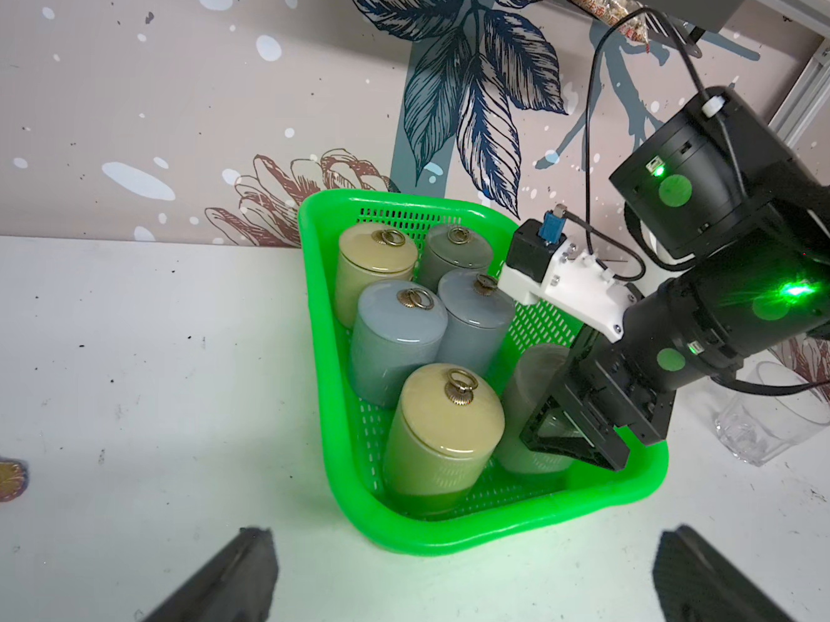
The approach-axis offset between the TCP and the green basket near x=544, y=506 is 117 mm.
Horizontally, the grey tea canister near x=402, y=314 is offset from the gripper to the left.
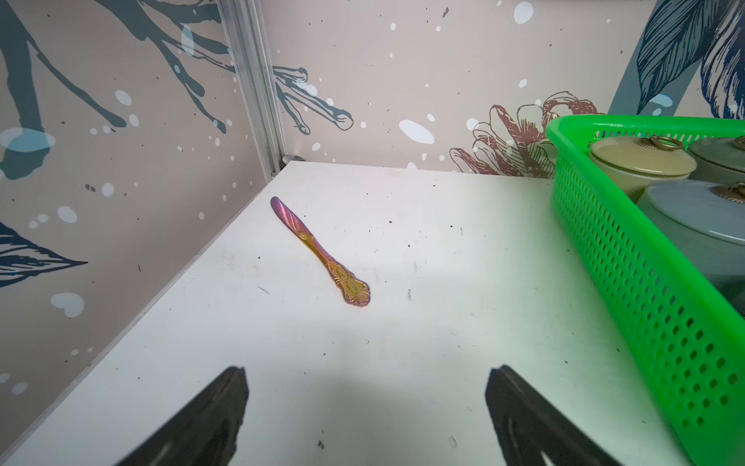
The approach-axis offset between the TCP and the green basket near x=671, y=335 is 49 mm.
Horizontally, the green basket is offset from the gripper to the right.
